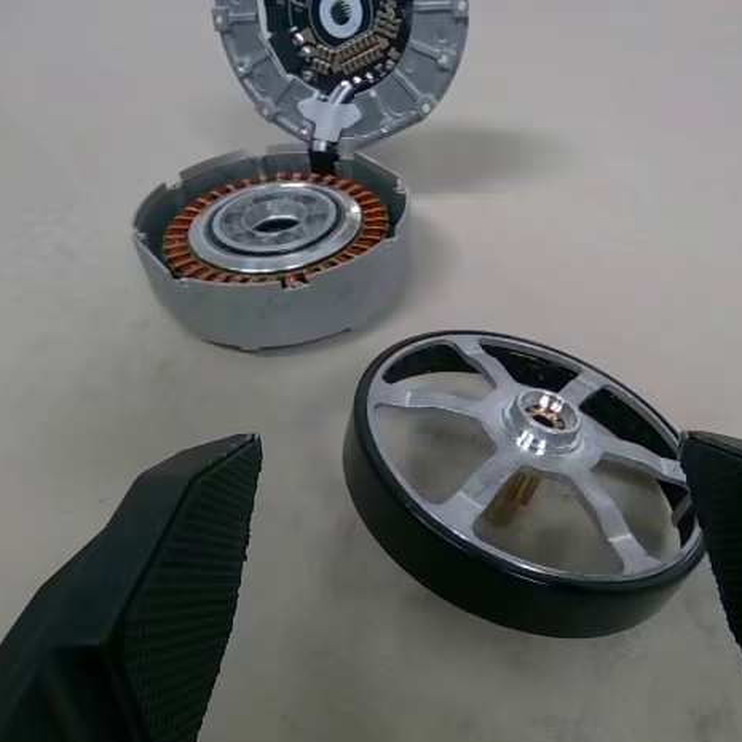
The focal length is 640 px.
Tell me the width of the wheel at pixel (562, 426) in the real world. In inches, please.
About 3.0 in across.

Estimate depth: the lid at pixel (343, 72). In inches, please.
Depth: 9.4 in.

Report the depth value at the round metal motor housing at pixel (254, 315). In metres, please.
0.194 m from the camera.

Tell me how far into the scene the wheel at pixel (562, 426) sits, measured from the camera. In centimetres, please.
Looks like 14.8 cm.

